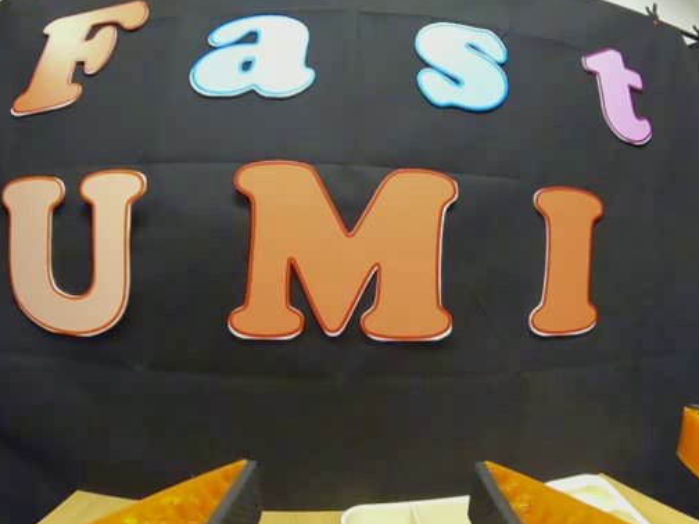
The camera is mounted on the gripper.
How far does the spot at pixel (480, 86) lie from the point of view of this shot, in inches?
Answer:
32.2 in.
I'd like to know which is nearer the camera: the spot at pixel (620, 147) or the spot at pixel (160, 175).
Answer:
The spot at pixel (160, 175).
what is distance of the spot at pixel (278, 126) to the camera
Measure in inches.
Answer:
30.0 in.
How far is the spot at pixel (229, 416) from where the picture was taken, in inches?
Answer:
28.2 in.
